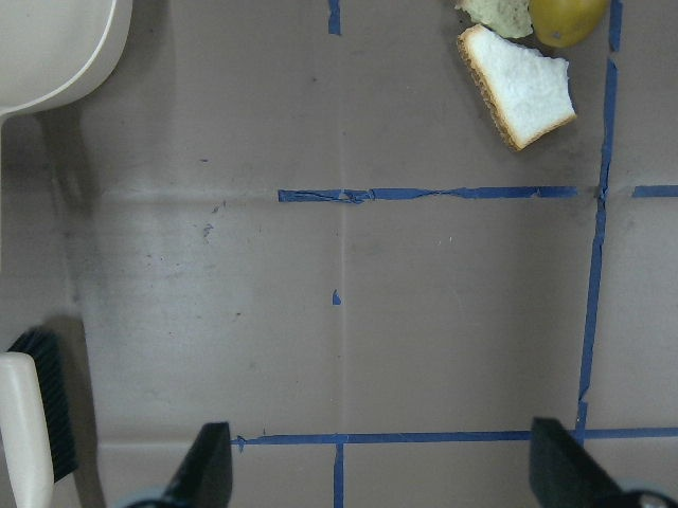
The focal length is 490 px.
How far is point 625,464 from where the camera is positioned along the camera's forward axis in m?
0.493

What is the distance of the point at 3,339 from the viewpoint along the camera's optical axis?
466 mm

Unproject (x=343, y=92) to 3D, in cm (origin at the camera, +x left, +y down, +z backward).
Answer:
(-0.2, -13.9, -42.4)

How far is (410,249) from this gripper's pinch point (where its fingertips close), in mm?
301

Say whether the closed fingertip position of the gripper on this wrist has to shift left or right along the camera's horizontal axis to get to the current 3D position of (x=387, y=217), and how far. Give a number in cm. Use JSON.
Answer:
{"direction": "right", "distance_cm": 3.0}

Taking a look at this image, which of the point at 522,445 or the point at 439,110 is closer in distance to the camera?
the point at 439,110

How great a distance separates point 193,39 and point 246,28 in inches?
1.82

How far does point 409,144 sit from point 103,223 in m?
0.284

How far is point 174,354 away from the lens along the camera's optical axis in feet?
1.538

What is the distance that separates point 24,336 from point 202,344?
168mm

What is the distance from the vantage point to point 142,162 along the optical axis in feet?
1.427

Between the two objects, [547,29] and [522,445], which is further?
[522,445]

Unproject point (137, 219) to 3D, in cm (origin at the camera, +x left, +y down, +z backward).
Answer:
(18.4, -3.1, -44.4)

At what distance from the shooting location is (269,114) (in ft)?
1.402

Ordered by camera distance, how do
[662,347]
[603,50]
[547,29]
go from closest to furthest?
[547,29], [603,50], [662,347]

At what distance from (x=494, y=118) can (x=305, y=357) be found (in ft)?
0.904

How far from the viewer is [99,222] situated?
445 millimetres

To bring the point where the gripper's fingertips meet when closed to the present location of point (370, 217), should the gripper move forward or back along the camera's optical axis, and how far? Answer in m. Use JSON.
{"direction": "forward", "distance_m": 0.285}

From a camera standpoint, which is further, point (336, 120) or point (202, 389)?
point (202, 389)

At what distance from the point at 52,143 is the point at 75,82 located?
9.1cm

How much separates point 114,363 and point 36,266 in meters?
0.115

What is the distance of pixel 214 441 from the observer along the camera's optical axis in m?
0.131

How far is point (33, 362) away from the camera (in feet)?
1.378

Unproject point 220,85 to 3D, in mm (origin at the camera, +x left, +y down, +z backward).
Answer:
(103, -145, -423)

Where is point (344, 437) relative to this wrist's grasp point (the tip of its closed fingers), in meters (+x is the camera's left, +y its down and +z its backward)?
(0.008, 0.123, -0.325)

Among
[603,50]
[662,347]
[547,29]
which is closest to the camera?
[547,29]

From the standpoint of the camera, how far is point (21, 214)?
44.3 centimetres
